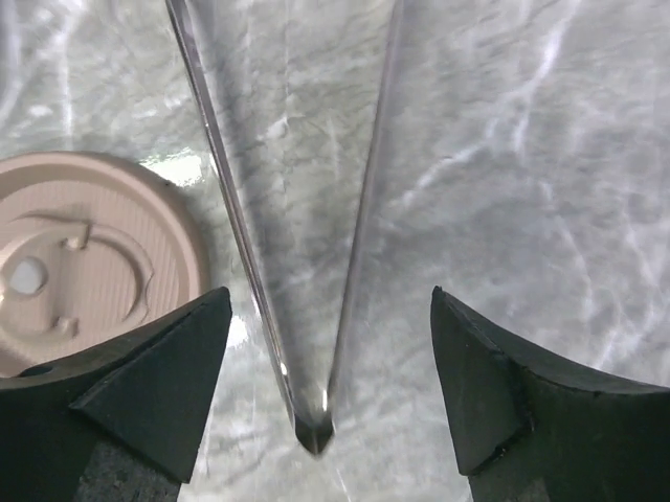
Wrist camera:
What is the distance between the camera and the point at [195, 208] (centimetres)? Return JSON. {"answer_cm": 19.8}
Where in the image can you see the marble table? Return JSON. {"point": [523, 157]}
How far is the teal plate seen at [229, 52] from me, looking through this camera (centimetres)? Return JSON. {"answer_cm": null}
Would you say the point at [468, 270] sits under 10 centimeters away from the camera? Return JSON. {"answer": false}
